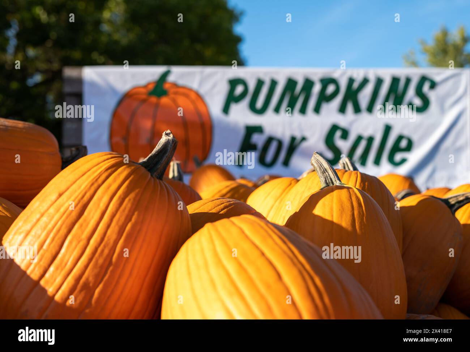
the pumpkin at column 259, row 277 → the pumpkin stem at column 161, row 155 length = 247 mm
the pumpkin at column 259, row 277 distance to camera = 821 mm
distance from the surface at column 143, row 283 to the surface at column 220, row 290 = 120 mm
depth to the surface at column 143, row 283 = 867 mm
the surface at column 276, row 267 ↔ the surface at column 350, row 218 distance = 155 mm
